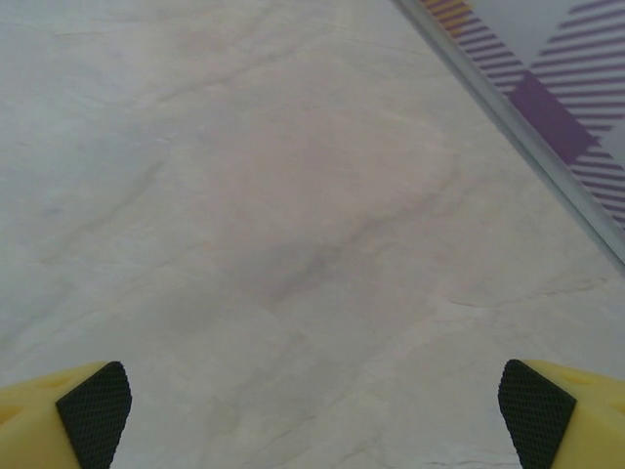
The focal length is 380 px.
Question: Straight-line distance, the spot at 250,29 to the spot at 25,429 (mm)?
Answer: 333 mm.

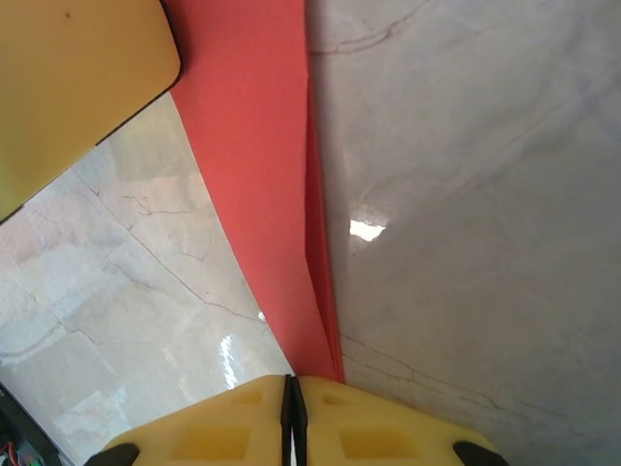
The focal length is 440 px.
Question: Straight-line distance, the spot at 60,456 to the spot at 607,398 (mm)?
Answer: 360 mm.

